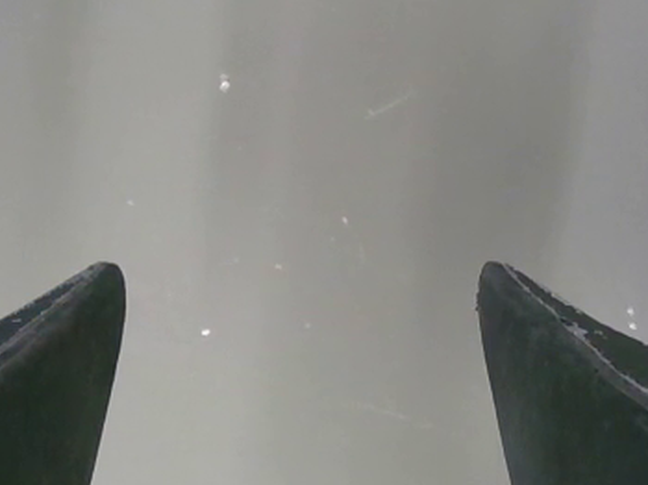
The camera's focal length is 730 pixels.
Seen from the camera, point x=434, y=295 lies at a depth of 279 millimeters.
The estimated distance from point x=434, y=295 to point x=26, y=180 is 199 millimeters.
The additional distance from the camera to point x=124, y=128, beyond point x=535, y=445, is 205 millimeters.
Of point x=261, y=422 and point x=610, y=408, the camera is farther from point x=261, y=422.
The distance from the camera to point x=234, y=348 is 310 millimeters.
